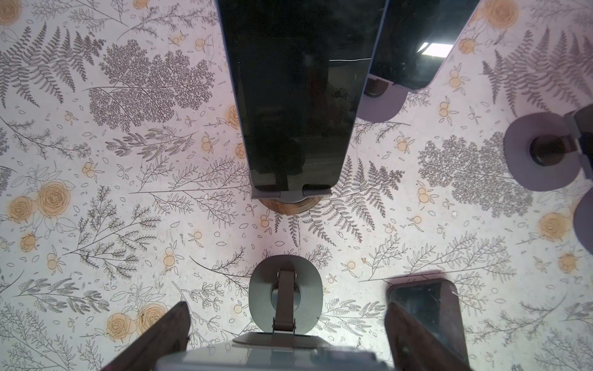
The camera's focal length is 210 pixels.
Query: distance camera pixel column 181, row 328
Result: 9 centimetres from the camera.
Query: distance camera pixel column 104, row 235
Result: 24 centimetres from the camera.
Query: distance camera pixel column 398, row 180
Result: 24 centimetres from the camera.
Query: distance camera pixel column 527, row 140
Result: 24 centimetres from the camera.
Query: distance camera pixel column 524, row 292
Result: 23 centimetres from the camera.
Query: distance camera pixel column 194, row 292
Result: 24 centimetres from the camera.
